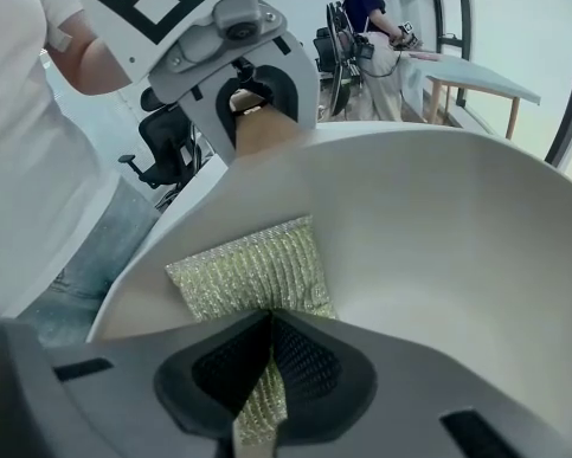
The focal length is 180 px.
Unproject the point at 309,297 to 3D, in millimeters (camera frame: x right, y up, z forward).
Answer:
(17, -49, 122)

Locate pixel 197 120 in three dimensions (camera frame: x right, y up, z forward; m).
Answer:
(-0.070, 0.086, 0.118)

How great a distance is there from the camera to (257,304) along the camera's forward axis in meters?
0.117

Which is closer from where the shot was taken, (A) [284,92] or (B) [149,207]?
(A) [284,92]

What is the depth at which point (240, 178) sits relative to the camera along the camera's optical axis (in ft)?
0.346

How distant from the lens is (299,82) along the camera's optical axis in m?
0.113

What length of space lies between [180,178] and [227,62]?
148.5 centimetres

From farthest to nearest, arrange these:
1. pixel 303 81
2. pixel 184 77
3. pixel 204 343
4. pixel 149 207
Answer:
pixel 149 207, pixel 303 81, pixel 184 77, pixel 204 343

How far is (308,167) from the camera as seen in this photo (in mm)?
112

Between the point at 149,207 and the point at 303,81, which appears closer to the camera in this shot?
the point at 303,81

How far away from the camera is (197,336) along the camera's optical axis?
6.6 cm

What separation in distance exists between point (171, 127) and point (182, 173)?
382 mm

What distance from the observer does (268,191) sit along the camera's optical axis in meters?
0.112

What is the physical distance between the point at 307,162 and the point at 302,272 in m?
0.074

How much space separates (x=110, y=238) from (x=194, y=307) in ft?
0.694

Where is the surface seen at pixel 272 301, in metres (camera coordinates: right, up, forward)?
(-0.009, -0.050, 0.119)

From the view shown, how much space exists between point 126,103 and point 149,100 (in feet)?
4.250

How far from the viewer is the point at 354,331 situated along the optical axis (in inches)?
2.88

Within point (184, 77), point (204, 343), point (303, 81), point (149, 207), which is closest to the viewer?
point (204, 343)

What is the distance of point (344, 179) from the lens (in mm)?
115

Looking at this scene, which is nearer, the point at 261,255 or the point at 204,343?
the point at 204,343

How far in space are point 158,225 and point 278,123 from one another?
270 mm

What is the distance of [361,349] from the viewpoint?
0.060 meters
